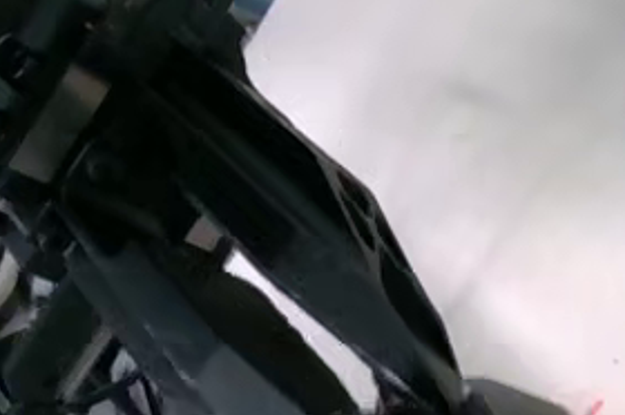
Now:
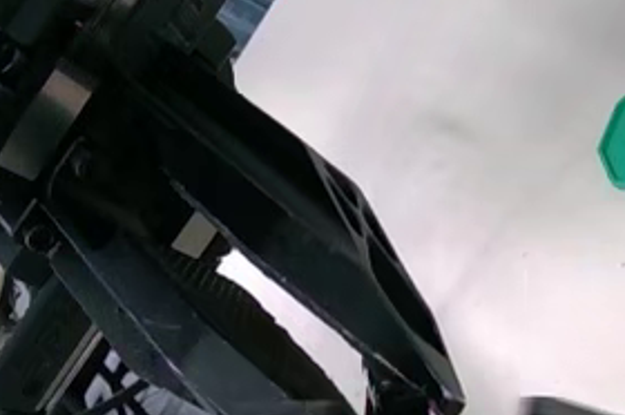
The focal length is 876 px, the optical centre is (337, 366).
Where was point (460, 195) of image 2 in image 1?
[485, 167]
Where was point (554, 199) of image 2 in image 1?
[583, 171]
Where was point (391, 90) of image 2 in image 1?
[412, 58]
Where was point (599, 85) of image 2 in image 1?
out of view
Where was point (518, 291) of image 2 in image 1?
[547, 266]
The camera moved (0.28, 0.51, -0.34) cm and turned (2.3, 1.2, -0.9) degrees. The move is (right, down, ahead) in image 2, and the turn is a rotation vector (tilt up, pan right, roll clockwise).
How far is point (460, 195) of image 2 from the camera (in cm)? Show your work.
Match in image 1: (485, 167)
Lens distortion: small
Without the rotation = (485, 167) rotated by (-2.3, -1.2, 0.9) degrees = (468, 206)
Shift in y = 206 − 195 = 11 px
Pixels from centre = 206 − 366 = -160 px
Depth = (focal length × move down − pixels from centre × move ahead) ÷ shift = (876 × 0.51 − (-160) × (-0.34)) ÷ 11 = (446.76 − 54.4) ÷ 11 = 392.36 ÷ 11 = 35.7 cm
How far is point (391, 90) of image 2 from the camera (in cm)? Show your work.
Match in image 1: (412, 58)
Lens distortion: small
Without the rotation = (412, 58) rotated by (-2.3, -1.2, 0.9) degrees = (397, 98)
Shift in y = 98 − 90 = 8 px, too small to triangulate
Depth by eye ≈ 44.3 cm
